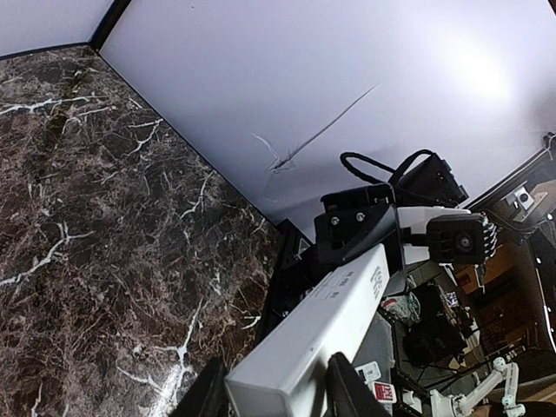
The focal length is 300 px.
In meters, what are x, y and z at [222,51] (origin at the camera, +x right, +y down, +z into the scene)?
(-0.111, -0.365, 0.619)

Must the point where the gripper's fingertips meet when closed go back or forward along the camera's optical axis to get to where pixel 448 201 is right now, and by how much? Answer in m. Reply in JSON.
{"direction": "forward", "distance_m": 0.179}

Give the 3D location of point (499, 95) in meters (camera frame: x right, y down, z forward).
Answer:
(0.546, -0.272, 0.532)

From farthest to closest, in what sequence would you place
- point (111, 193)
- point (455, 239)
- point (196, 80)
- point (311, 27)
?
point (196, 80) → point (311, 27) → point (111, 193) → point (455, 239)

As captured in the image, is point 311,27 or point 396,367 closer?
point 311,27

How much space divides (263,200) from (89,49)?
609mm

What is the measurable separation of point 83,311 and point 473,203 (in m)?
0.870

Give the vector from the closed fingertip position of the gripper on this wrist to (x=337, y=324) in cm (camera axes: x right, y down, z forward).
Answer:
(2.3, -1.1, 1.2)

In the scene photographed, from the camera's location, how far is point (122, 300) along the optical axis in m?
0.348

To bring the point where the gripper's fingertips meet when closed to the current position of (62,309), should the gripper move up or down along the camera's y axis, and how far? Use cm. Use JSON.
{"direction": "down", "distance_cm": 6.3}

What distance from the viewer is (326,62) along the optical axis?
59.4 centimetres

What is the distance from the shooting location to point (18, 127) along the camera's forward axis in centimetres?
33.6

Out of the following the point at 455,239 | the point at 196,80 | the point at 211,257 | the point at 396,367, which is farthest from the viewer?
the point at 396,367

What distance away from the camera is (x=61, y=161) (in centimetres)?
37.8

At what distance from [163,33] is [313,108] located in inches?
16.27

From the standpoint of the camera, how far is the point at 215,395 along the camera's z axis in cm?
6.8

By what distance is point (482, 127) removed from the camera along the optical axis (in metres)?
0.581

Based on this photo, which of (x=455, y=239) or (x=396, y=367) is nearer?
(x=455, y=239)

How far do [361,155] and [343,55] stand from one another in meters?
0.237

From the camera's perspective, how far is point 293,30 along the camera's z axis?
570 millimetres

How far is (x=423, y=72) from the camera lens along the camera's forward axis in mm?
558

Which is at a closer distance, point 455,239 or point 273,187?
point 455,239

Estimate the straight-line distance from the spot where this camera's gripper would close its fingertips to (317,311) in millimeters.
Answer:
32

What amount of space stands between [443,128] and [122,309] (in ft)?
2.408

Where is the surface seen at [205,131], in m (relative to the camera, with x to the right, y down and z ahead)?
(-0.165, -0.198, 0.726)

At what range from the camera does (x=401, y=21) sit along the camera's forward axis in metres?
0.511

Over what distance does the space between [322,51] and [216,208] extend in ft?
1.346
